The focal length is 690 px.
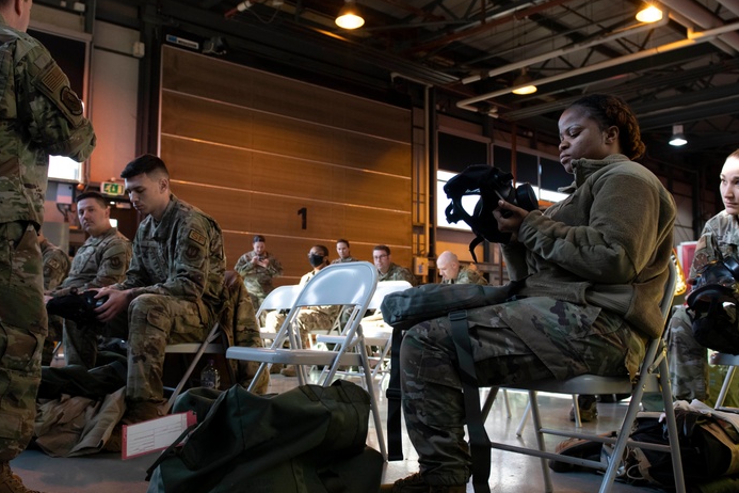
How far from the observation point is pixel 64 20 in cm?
934

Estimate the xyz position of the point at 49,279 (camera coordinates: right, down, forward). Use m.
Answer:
(-2.79, 0.28, 5.96)

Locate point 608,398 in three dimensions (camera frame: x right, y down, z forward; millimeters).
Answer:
(1868, 1191, 5429)

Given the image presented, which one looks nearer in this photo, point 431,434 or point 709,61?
point 431,434

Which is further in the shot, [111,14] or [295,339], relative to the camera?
[111,14]

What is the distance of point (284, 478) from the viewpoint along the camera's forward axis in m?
1.64

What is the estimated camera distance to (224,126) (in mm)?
10727

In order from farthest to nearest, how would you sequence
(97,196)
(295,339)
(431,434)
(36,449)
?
(97,196), (295,339), (36,449), (431,434)

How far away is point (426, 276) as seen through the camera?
13.4 m

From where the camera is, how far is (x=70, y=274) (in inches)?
196

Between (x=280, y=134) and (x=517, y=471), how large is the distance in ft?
30.6

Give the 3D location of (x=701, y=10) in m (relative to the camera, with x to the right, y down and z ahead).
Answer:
(4.57, -3.25, 9.70)

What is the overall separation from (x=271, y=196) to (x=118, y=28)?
11.0ft

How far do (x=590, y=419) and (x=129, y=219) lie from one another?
7.34m

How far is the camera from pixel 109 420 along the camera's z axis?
10.3 feet

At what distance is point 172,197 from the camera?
3851 mm

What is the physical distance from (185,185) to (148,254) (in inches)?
254

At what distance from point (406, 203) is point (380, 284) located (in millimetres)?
7562

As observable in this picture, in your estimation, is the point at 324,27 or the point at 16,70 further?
the point at 324,27

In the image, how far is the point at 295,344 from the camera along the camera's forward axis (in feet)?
12.3

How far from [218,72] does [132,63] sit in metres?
1.29

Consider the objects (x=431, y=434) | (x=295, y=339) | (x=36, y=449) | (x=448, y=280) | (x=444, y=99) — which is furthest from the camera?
(x=444, y=99)

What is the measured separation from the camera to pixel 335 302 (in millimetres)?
3227
